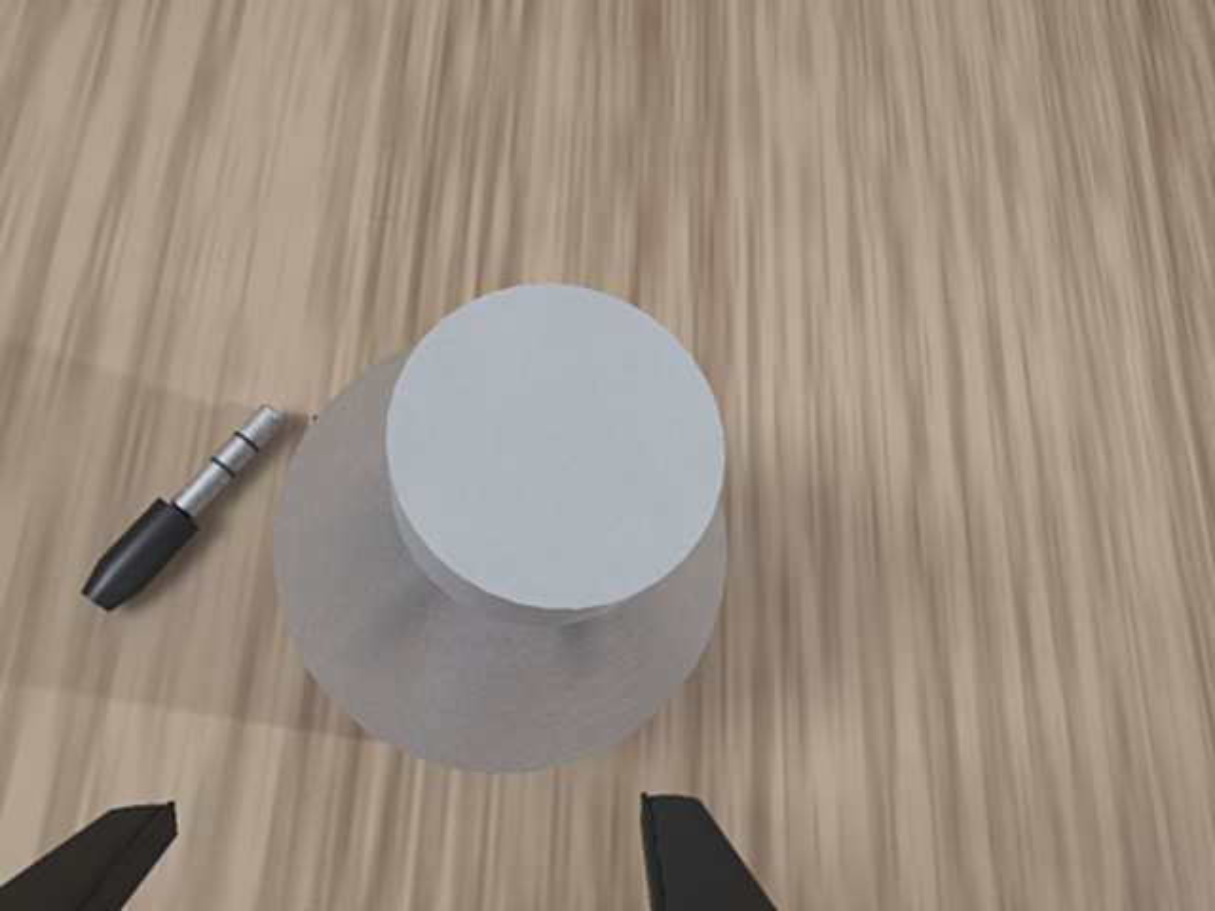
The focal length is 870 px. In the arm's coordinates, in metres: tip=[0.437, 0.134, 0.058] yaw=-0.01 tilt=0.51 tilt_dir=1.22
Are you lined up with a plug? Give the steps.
Plug: at (173, 520)
Where the gripper would land: (410, 773)
Offset right in the image ~ -0.052 m
Offset up in the image ~ 0.051 m
Image right, in the arm's axes = (cos(yaw), sin(yaw)) = (cos(-0.01), sin(-0.01)) = (1.000, -0.010)
Image up, in the arm's axes = (-sin(yaw), cos(yaw)) = (0.010, 1.000)
Move = offset right * image right + offset up * image up = -0.052 * (1.000, -0.010) + 0.051 * (0.010, 1.000) = (-0.051, 0.052) m
Target = tip + move = (0.437, 0.134) + (-0.051, 0.052) = (0.386, 0.186) m
Distance to move = sqrt((-0.051)**2 + 0.052**2) = 0.073 m
Lined up (within 0.02 m)? 0.073 >= 0.02, so no
